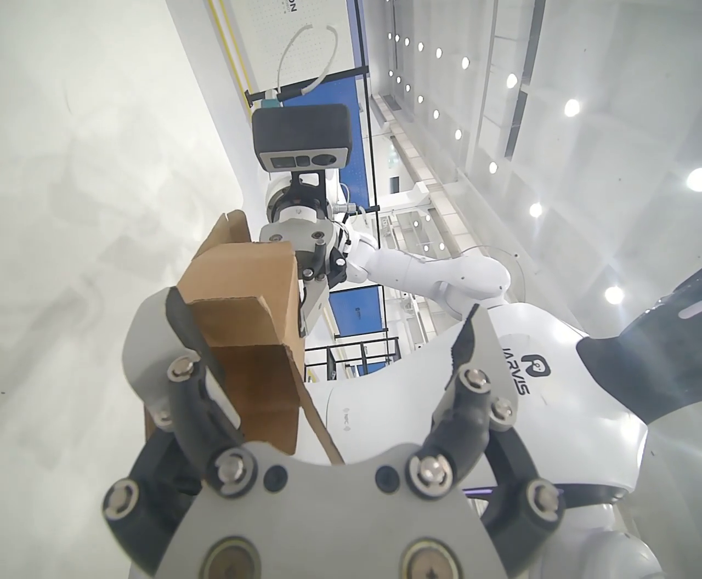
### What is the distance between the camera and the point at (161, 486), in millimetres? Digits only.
65

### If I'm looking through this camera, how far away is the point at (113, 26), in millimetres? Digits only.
285

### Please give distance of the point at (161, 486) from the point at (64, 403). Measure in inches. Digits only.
9.2

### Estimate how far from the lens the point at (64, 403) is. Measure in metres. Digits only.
0.204

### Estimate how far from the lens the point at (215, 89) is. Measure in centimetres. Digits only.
187.4

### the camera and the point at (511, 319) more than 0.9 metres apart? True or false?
False

